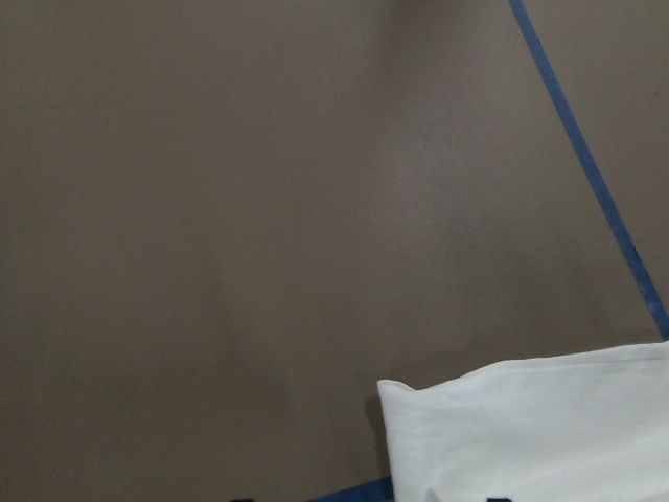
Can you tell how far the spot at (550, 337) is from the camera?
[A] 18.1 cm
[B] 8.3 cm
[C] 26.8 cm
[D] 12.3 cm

[C] 26.8 cm

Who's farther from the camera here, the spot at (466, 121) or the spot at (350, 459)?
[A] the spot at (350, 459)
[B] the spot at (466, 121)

[B] the spot at (466, 121)

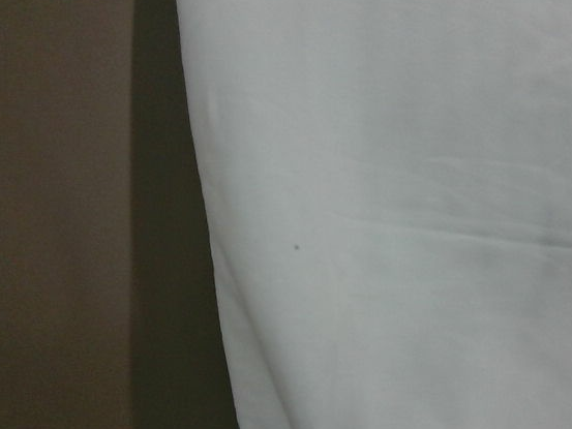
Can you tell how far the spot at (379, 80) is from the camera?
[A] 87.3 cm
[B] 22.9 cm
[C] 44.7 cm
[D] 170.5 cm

[B] 22.9 cm

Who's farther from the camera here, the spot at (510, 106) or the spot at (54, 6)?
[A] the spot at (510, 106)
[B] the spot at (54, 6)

[A] the spot at (510, 106)

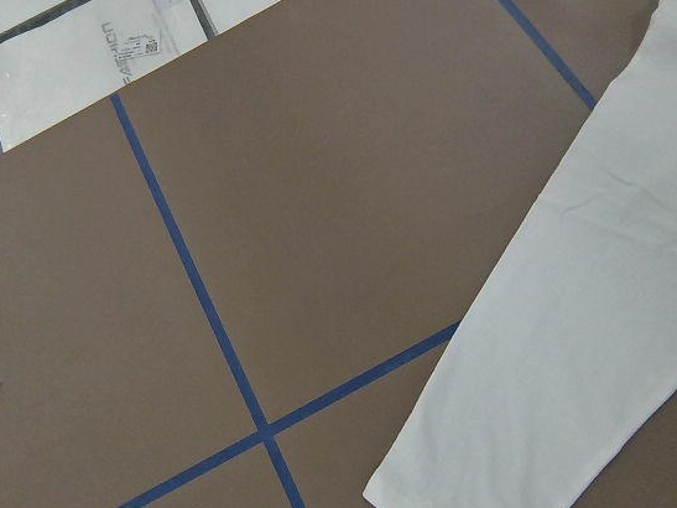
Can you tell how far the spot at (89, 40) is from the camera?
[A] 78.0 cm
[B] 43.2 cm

[A] 78.0 cm

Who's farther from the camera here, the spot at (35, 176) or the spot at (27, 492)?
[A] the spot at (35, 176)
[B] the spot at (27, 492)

[A] the spot at (35, 176)

